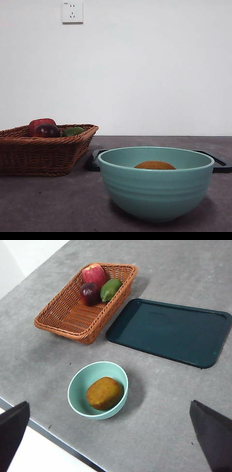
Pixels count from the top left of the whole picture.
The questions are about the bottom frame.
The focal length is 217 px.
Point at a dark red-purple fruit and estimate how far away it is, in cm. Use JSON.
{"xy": [90, 292], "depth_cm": 60.4}
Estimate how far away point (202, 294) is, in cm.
56.7
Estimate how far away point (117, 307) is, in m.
0.612
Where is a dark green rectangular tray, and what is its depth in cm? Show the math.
Location: (169, 331)
Opposite edges: (120, 313), (224, 343)
Size in pixels = √((224 - 120)² + (343 - 313)²) = 108 px
Real size ≈ 26.9 cm
Depth = focal length · real size / size in pixels = 217 · 26.9 / 108 = 54.0 cm
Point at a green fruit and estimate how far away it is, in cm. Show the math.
Location: (111, 289)
Opposite edges: (101, 300), (117, 279)
Size in pixels = √((117 - 101)² + (300 - 279)²) = 26 px
Real size ≈ 7.6 cm
Depth = focal length · real size / size in pixels = 217 · 7.6 / 26 = 63.4 cm
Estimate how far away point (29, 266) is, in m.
1.372
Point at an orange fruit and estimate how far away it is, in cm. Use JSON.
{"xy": [104, 394], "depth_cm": 40.9}
